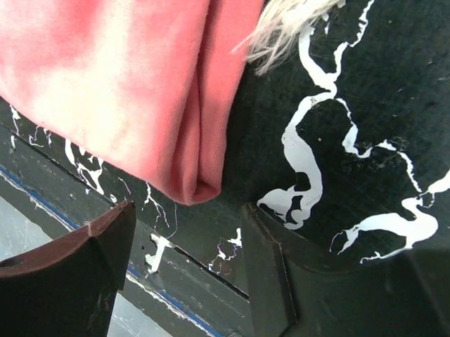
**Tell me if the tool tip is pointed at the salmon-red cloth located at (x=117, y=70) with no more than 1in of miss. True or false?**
False

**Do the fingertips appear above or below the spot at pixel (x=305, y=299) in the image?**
In the image, the fingertips are above the spot at pixel (x=305, y=299).

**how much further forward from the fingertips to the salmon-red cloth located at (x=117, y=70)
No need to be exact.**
Around 3cm forward.

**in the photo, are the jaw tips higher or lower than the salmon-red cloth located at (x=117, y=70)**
The jaw tips are lower in the photo.

